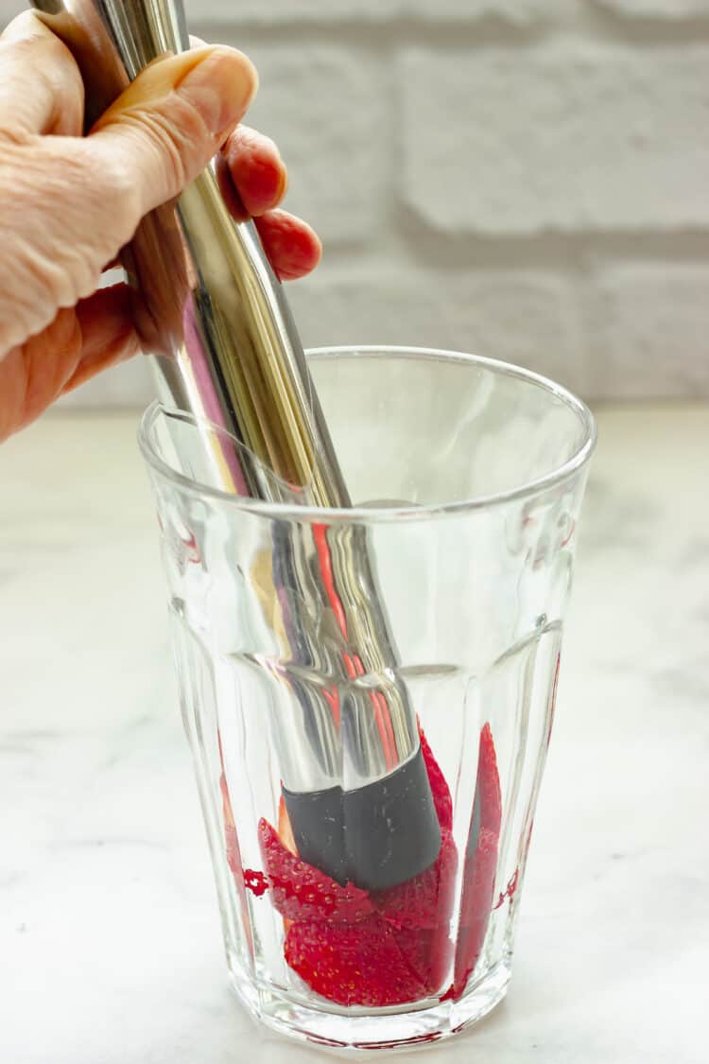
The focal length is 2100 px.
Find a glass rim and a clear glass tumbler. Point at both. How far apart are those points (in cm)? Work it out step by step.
Glass rim: at (384, 510), depth ~ 38.1 cm
Clear glass tumbler: at (454, 667), depth ~ 41.3 cm
Offset in the image plane ~ 3.4 cm
Depth offset = 41.3 - 38.1 = 3.2 cm
Total distance = sqrt(offset in the image plane**2 + depth offset**2) = sqrt(3.4**2 + 3.2**2) = 4.7 cm
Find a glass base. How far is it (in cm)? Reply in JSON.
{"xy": [376, 1020], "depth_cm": 43.4}
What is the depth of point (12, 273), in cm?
38.8
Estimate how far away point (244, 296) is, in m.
0.415
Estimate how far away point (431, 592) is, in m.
0.400
